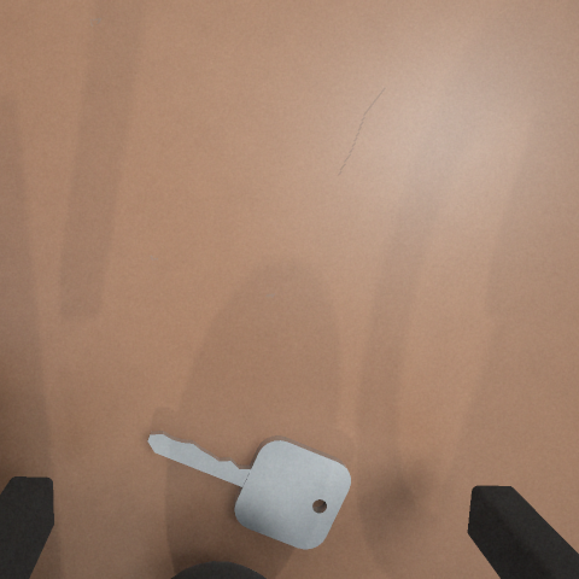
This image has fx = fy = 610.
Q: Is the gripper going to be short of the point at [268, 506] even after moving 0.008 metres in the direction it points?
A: yes
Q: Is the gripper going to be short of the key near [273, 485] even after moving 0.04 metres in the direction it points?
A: no
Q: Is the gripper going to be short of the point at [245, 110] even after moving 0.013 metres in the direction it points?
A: yes
